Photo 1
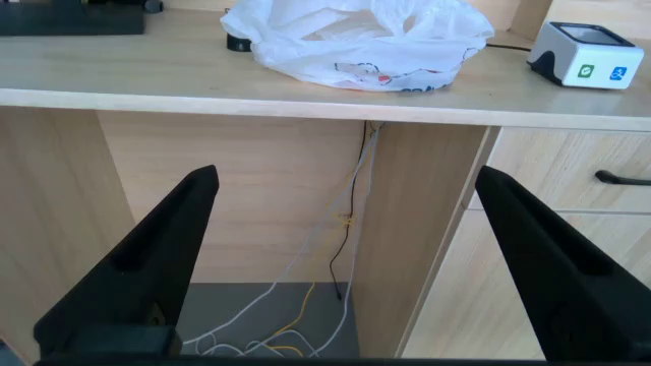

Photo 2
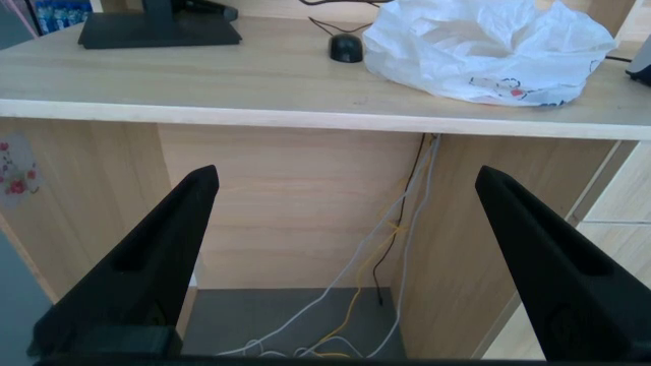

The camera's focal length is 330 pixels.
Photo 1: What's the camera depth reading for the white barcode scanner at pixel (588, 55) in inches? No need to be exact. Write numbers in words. eighteen inches
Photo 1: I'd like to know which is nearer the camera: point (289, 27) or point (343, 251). point (289, 27)
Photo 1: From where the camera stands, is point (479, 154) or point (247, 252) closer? point (479, 154)
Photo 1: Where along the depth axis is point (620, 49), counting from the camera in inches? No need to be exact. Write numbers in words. eighteen inches
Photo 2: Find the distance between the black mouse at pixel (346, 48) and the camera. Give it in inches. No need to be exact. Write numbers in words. twenty inches
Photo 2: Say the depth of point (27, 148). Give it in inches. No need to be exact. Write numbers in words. eighteen inches
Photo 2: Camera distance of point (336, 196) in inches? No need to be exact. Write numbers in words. forty-one inches
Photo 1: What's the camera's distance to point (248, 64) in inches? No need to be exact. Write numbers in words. eighteen inches
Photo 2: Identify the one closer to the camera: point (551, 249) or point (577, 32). point (551, 249)
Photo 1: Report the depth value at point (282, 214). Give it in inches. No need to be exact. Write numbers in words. forty-three inches
